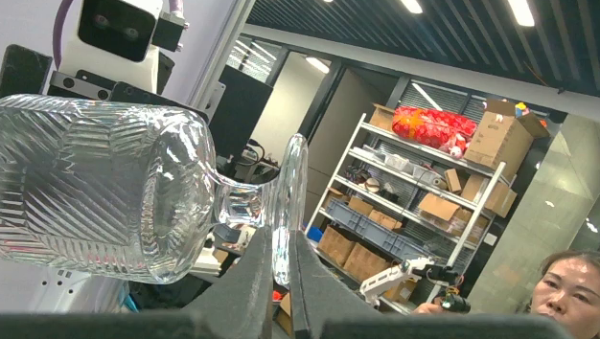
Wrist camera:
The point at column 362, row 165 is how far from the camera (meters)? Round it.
about 4.60 meters
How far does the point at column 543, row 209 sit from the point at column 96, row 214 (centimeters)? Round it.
about 463 centimeters
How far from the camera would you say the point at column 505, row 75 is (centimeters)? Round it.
about 423 centimeters
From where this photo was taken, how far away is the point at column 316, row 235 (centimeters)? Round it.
about 466 centimeters
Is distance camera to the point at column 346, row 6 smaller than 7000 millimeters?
yes
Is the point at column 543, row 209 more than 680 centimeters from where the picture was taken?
no
